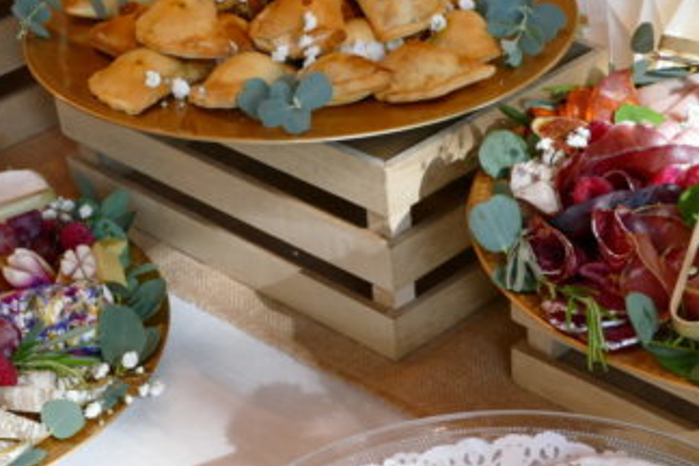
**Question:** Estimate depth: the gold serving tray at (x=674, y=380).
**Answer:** 37.7 inches

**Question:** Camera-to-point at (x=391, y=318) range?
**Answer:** 44.1 inches

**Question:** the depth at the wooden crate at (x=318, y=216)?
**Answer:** 43.8 inches

